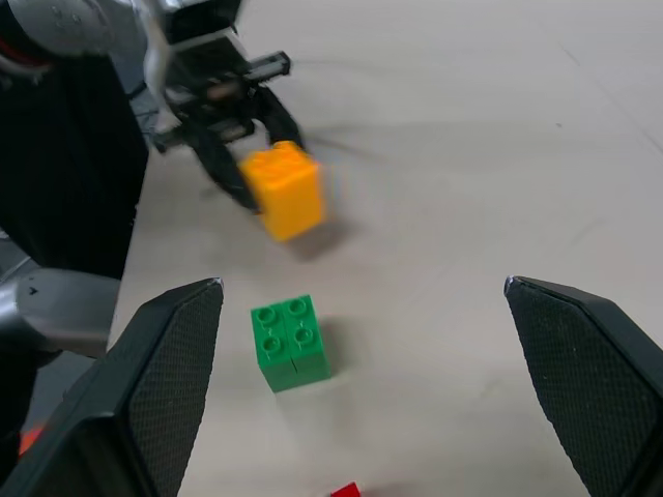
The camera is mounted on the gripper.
the spot at 626,350 depth value (metres):
0.064
the spot at 374,260 depth estimate (metres):
0.243
viewer distance to the spot at 230,141 (metres):
0.267
depth of the spot at 573,391 (metres):
0.075
the spot at 576,467 z distance from camera (metres):
0.074
